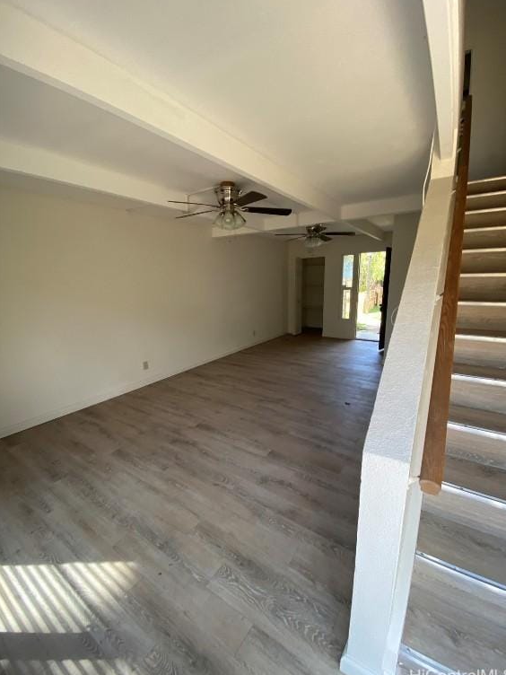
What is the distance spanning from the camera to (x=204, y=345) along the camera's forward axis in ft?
17.9

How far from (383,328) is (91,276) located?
208 inches

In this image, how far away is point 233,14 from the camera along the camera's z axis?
3.76 ft

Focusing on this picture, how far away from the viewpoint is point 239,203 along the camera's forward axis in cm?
294

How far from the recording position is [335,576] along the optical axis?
152cm

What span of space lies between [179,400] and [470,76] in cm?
497

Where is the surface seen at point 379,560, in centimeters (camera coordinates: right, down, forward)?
(42, 74, 92)

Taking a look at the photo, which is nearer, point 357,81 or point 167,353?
point 357,81

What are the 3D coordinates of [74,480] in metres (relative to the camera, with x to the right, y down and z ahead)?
(-1.47, 1.18, 2.32)

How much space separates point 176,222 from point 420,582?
482cm

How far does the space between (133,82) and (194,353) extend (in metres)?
4.14

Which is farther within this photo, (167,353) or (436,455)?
(167,353)

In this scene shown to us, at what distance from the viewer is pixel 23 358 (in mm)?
3117

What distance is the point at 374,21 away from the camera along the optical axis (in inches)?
47.1

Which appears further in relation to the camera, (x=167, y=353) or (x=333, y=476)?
(x=167, y=353)

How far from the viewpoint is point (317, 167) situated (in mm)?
2694

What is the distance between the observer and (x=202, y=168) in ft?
8.52

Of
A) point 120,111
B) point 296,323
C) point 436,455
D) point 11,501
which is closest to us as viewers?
point 436,455

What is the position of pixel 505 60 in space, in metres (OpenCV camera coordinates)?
(2.57, -2.82, 2.84)

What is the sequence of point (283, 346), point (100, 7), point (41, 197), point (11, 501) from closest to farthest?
point (100, 7)
point (11, 501)
point (41, 197)
point (283, 346)

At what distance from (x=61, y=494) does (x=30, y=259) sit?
242 cm

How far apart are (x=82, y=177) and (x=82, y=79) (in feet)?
5.04

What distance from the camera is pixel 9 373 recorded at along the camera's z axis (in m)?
3.02
